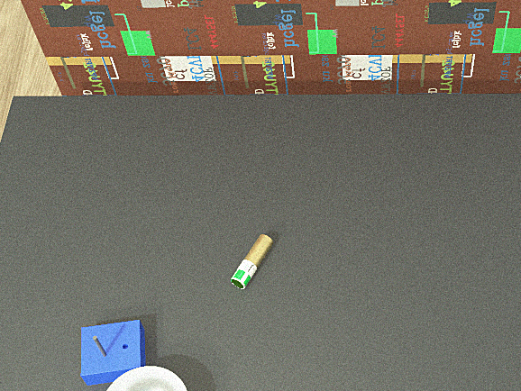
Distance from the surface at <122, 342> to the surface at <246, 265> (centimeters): 15.7cm
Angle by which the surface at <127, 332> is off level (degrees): 0°
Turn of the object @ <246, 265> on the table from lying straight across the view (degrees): 60°
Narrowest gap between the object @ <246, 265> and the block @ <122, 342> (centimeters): 10.7cm
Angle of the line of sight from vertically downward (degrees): 35°
